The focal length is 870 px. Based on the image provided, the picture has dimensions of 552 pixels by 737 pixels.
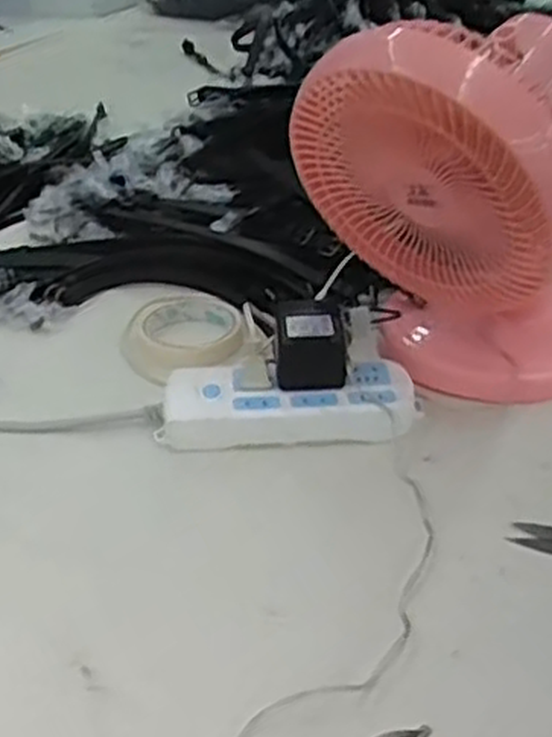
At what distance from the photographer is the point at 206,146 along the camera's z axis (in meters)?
0.988

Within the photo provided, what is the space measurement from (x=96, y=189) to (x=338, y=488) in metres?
0.507

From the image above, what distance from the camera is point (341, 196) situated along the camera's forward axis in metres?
0.680

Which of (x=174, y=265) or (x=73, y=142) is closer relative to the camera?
(x=174, y=265)

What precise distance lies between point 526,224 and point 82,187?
0.544 metres

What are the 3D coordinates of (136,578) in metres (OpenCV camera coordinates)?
(-0.085, 0.128, 0.526)

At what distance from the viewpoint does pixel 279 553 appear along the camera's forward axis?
53.8 centimetres

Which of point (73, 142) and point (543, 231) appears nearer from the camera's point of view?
point (543, 231)

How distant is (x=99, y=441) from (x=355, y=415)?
7.36 inches

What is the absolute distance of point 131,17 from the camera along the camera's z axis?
187.9 centimetres

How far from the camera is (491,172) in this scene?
0.550 m

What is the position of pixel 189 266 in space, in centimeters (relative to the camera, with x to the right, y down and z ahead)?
(-8.4, -9.8, 85.0)

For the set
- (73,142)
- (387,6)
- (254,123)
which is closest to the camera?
(254,123)

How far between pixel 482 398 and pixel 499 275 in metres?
0.099

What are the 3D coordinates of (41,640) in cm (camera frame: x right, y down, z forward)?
(-13.2, 15.3, 48.4)

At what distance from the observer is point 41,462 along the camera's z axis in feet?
2.019

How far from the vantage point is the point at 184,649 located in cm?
47.5

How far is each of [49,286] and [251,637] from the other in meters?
0.455

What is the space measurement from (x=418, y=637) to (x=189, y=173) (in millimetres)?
614

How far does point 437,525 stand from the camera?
56.1cm

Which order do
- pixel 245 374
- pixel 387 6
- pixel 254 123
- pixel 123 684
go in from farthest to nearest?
pixel 387 6
pixel 254 123
pixel 245 374
pixel 123 684

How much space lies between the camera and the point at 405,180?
622 millimetres

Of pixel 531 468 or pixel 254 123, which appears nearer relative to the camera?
pixel 531 468
